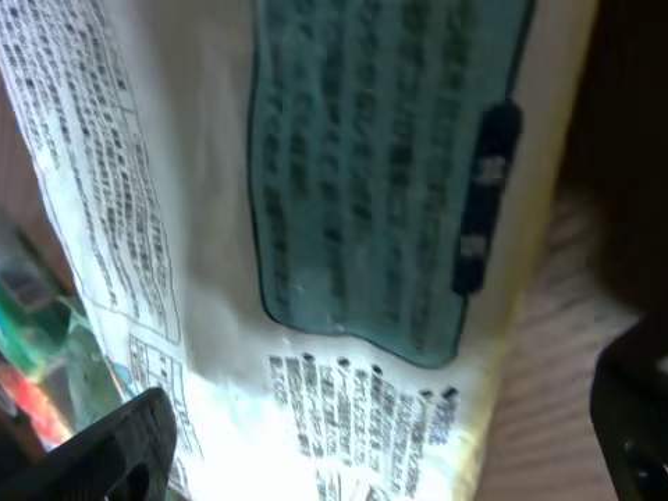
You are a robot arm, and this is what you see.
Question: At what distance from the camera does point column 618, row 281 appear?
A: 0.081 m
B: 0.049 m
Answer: A

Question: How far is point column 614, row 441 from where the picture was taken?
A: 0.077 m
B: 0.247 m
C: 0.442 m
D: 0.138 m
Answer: A

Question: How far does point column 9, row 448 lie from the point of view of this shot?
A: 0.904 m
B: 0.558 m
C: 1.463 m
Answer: B

